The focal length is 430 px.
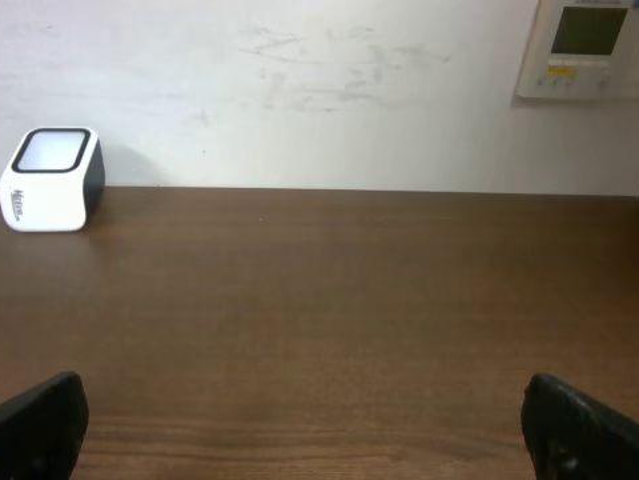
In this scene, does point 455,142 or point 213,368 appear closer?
point 213,368

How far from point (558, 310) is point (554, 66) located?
0.340 metres

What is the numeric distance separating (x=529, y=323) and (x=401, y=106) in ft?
1.074

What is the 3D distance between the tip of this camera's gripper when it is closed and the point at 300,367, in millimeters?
244

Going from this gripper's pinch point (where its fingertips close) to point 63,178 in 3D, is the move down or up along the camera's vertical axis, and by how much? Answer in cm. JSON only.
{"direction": "up", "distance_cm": 10.3}

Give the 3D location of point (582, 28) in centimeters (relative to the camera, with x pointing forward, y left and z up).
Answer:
(55.3, -32.9, 26.5)

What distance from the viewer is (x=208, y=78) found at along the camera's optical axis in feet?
1.788

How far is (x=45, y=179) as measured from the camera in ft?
1.502

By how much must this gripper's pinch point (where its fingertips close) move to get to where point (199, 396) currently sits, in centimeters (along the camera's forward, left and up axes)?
(20.5, 8.0, -7.5)

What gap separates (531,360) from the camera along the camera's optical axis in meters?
0.356

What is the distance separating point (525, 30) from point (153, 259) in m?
0.530

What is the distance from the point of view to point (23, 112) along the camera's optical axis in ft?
1.783

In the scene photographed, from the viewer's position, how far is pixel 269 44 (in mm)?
532

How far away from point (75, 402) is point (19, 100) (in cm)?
59.9

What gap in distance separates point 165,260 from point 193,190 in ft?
0.623

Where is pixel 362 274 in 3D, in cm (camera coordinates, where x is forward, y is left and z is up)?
(45.1, -4.4, -3.5)

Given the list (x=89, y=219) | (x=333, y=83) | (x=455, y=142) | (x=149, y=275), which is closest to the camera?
(x=149, y=275)

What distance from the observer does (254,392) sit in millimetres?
307

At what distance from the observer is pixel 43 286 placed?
39.5cm

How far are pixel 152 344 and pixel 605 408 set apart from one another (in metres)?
0.326

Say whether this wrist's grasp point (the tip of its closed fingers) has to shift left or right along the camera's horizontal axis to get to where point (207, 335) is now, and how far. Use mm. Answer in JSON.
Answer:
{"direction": "left", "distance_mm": 88}

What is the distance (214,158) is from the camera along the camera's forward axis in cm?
60.0

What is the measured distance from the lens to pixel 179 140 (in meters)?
0.582

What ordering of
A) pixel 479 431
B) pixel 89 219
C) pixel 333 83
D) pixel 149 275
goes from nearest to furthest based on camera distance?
pixel 479 431
pixel 149 275
pixel 89 219
pixel 333 83

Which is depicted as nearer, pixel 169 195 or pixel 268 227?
pixel 268 227

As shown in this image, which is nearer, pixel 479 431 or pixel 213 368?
pixel 479 431

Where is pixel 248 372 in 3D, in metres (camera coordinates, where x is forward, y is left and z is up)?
(0.323, 0.054, -0.100)
